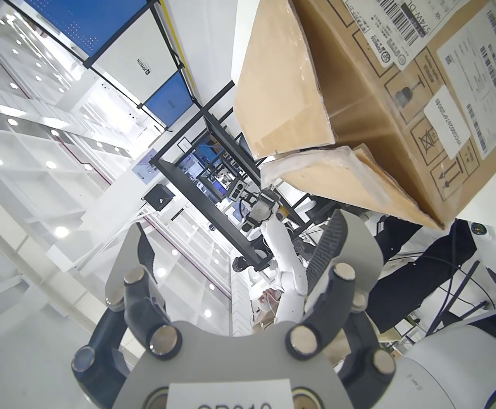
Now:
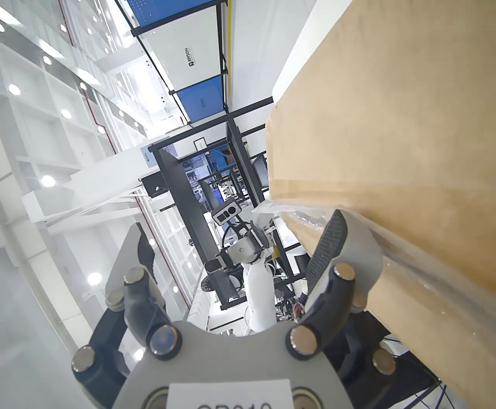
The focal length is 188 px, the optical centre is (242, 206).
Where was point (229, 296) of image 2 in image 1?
[259, 258]
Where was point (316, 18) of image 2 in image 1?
[242, 16]
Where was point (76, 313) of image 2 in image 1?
hidden
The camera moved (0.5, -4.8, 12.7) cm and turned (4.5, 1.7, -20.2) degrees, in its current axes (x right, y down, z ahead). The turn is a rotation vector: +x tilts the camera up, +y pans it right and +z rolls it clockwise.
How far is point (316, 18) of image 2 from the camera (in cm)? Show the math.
Match in image 1: (242, 16)
Lens distortion: too large to triangulate
Estimated depth ≈ 28.3 cm
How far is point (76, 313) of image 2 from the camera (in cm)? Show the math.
Match in image 1: hidden, so can't triangulate
Estimated depth ≈ 303.0 cm
